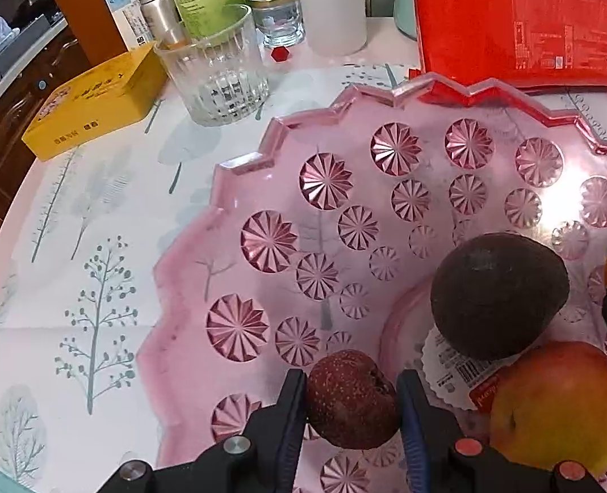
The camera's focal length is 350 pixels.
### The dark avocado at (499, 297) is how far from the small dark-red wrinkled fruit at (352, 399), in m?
That's roughly 0.074m.

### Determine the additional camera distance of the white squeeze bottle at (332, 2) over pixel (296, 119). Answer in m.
Roughly 0.101m.

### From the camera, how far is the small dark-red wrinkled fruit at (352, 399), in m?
It's about 0.093m away.

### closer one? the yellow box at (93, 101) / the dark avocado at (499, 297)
Pretty sure it's the dark avocado.

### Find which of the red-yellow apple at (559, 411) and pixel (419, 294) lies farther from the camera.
Pixel (419, 294), by depth.

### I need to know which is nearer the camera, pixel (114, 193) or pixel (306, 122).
Pixel (306, 122) is closest.

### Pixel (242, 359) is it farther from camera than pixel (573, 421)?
Yes.

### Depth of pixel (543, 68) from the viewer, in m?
Depth: 0.215m.

